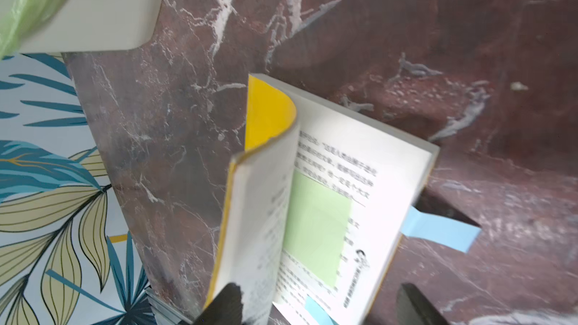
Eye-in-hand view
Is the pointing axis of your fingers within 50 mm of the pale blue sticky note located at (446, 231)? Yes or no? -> no
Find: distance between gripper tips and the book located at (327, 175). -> about 8.2 cm
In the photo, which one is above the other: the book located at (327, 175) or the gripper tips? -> the book located at (327, 175)
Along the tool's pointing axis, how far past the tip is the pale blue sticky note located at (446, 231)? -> about 5.1 cm
